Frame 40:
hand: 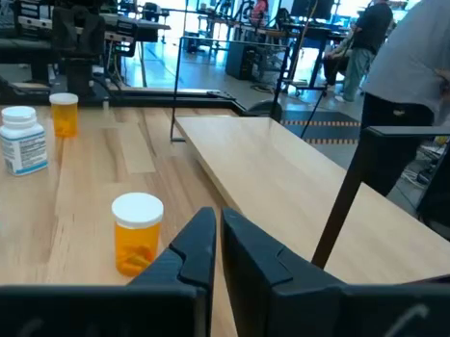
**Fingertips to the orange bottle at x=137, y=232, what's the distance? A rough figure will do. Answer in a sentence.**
The Euclidean distance from the gripper fingertips to the orange bottle at x=137, y=232 is 17 cm.

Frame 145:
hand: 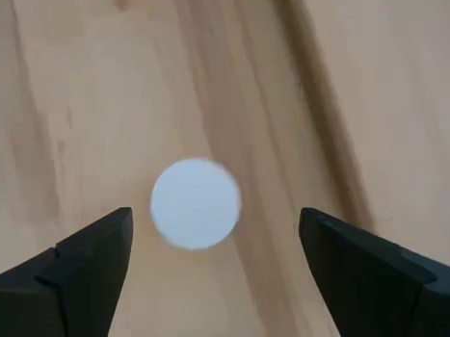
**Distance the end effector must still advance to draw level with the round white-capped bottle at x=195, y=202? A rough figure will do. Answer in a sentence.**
Looking down the gripper's axis, the fingertips are behind the round white-capped bottle at x=195, y=202 by 4 cm.

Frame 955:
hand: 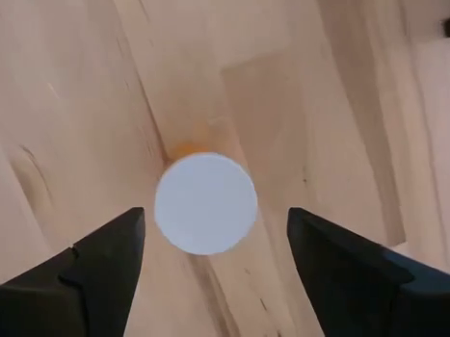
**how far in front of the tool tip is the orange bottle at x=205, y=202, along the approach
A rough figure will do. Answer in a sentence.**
In the pointing direction, the distance still to close between the jaws and the orange bottle at x=205, y=202 is 3 cm.

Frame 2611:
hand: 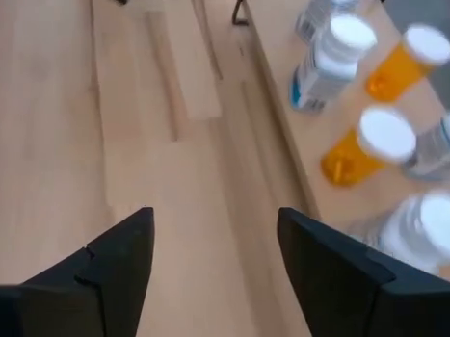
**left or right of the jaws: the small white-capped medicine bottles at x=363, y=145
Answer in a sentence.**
Horizontally, the small white-capped medicine bottles at x=363, y=145 are offset from the gripper to the right.

